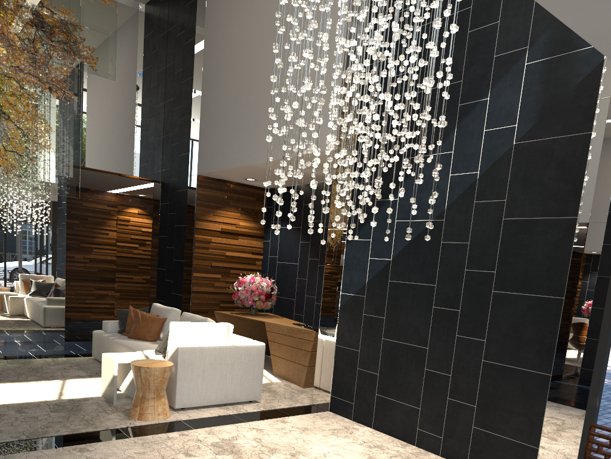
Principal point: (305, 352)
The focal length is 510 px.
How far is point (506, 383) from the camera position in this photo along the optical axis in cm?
401

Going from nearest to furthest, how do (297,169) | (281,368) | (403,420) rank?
(297,169) → (403,420) → (281,368)

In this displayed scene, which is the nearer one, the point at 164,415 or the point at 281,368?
the point at 164,415

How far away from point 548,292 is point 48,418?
14.0 ft

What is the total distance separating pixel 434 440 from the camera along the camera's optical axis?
15.0ft

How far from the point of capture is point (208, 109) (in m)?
7.56

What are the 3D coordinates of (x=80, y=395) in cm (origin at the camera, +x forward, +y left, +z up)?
(538, 236, -45)

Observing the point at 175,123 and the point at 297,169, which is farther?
the point at 175,123

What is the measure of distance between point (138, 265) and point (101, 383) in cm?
709

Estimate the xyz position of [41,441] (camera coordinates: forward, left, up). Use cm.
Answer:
(405, 208, -70)

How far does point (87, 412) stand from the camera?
4850mm

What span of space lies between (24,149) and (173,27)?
3410mm

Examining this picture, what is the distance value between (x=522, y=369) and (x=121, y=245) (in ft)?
32.6

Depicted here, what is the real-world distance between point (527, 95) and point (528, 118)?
0.17 m

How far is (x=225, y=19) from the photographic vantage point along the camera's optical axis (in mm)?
7112

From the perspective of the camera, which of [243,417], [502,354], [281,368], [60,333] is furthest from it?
[60,333]

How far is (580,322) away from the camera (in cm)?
356

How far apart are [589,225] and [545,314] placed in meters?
0.66

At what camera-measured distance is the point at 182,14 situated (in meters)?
8.10

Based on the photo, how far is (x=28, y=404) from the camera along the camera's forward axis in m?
4.93

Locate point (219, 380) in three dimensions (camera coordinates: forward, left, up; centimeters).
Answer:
(536, 89, -28)

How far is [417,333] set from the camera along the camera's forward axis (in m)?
4.68
